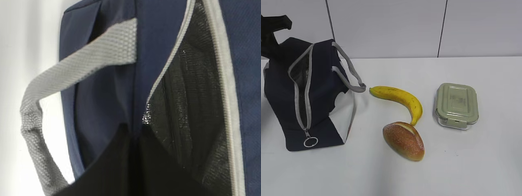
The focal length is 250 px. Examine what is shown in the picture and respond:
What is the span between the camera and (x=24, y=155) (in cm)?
33.5

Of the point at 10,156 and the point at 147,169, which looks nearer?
the point at 147,169

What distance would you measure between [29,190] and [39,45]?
19.2 cm

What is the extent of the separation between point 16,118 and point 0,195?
10.2 cm

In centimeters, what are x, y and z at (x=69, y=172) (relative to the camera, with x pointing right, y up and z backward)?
(-8.2, -10.0, -34.4)

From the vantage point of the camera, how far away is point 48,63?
33.2 centimetres

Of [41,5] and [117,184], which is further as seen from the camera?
[41,5]

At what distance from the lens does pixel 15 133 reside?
1.085 ft

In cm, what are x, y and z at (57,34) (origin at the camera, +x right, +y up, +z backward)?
(-9.9, 8.5, -33.1)

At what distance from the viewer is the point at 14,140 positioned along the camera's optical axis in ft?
1.086

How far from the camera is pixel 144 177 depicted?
3.06 inches

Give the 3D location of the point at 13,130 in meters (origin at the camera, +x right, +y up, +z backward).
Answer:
(-0.153, -0.042, -0.330)

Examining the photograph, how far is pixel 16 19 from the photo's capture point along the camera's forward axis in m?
0.319

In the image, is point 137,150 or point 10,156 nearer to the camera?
point 137,150

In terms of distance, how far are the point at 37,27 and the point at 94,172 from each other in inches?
11.65

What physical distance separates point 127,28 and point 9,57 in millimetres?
269

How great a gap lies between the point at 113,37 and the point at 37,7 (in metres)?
0.263

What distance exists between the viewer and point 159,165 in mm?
82

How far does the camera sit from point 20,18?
32.0 centimetres

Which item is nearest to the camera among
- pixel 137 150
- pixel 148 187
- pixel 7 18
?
pixel 148 187

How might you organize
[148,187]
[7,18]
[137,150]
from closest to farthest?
[148,187] → [137,150] → [7,18]

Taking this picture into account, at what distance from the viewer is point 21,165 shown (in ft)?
1.102
